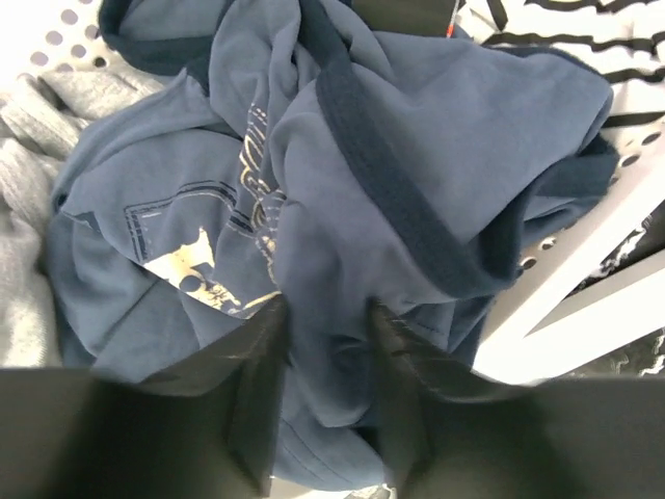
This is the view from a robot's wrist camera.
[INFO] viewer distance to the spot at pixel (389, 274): 13.3cm.
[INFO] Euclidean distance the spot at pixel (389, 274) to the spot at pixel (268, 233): 5.1cm.
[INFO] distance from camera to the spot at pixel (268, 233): 15.5cm.
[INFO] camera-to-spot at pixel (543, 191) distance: 15.2cm.
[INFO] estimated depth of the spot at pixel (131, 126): 16.9cm.
